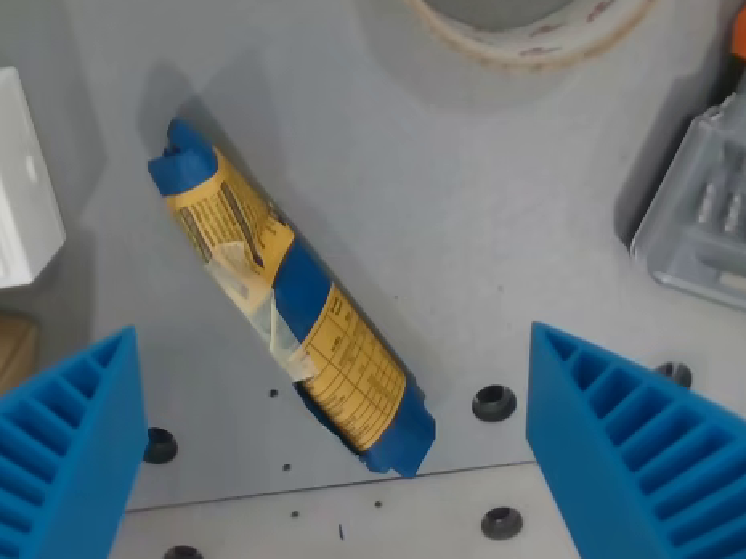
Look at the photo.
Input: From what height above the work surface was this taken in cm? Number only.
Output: 34.0
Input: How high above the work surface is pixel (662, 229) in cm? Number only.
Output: 2.3
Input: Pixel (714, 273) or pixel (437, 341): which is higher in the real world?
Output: pixel (714, 273)
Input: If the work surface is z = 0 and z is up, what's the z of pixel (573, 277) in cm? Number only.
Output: 0.0
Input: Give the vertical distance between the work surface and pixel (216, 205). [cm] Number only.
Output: 3.5
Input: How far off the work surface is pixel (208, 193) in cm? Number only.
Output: 3.6
